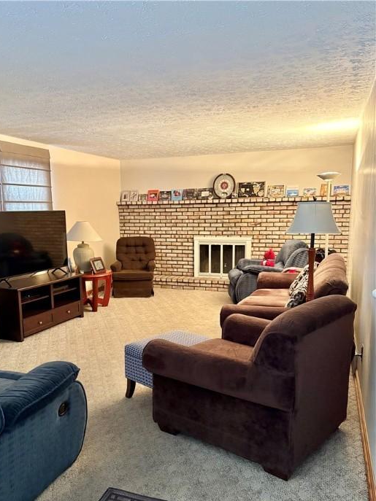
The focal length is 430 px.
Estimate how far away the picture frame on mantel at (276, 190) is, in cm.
673.0
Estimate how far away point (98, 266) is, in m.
6.039
